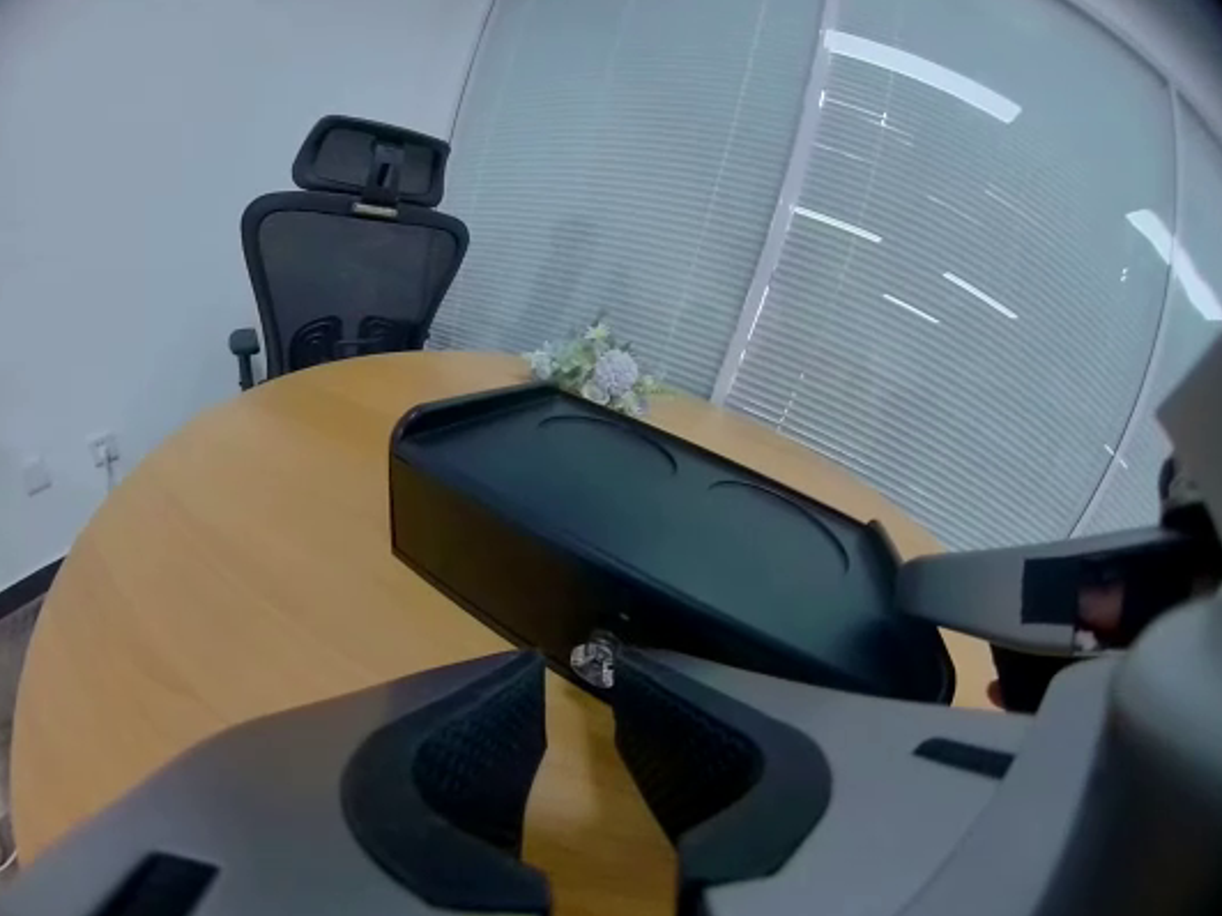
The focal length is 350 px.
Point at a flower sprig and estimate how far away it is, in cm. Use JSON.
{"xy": [592, 369], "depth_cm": 47.8}
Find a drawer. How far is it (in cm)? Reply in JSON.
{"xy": [498, 576], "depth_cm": 13.6}
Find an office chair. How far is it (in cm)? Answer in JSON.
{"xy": [353, 249], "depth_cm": 58.6}
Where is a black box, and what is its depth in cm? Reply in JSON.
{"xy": [645, 512], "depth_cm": 14.5}
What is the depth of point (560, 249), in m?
0.882
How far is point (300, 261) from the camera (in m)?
0.527
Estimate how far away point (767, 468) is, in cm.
46.8
